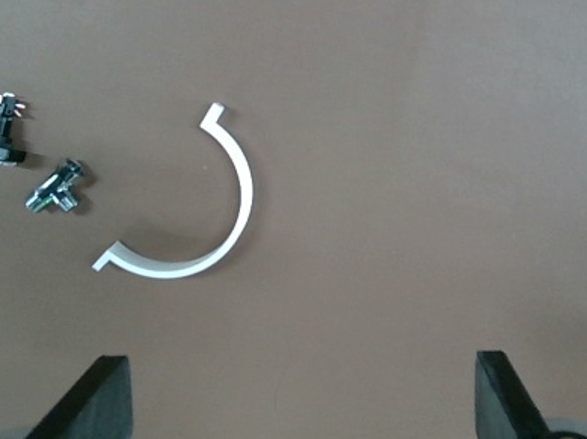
end effector tip to the white curved clip distance = 44 cm.
